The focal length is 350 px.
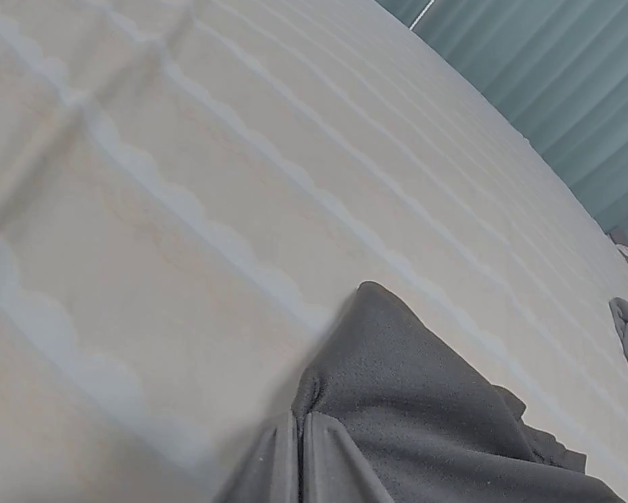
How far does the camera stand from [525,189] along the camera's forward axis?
0.558 m

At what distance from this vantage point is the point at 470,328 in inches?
8.74

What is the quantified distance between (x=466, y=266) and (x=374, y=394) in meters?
0.174

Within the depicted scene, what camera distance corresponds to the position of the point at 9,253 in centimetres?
9.5

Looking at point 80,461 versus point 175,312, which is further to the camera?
point 175,312

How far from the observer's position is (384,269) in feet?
0.675

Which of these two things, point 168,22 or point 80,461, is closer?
point 80,461

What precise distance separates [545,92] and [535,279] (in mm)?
1315

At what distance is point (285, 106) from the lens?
9.82 inches

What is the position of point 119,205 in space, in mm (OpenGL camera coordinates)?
(-80, 19, -132)

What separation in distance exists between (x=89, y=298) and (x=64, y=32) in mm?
177

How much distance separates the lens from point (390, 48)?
0.607 metres

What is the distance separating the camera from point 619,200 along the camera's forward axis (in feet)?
4.289

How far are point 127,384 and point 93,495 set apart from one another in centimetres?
3.5

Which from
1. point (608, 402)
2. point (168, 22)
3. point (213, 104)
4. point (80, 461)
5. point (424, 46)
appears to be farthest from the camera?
point (424, 46)

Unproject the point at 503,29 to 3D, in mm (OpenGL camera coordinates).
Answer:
(762, 876, -1155)

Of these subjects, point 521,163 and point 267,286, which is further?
point 521,163

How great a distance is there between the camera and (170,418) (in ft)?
0.333

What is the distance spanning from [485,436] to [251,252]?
0.464ft

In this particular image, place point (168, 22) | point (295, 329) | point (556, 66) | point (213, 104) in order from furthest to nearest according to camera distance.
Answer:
point (556, 66) > point (168, 22) > point (213, 104) > point (295, 329)

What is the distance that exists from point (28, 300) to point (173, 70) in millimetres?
170

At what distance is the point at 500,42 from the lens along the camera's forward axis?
118.7 cm

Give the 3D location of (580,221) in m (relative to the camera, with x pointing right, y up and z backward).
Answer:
(0.725, 0.077, -0.820)
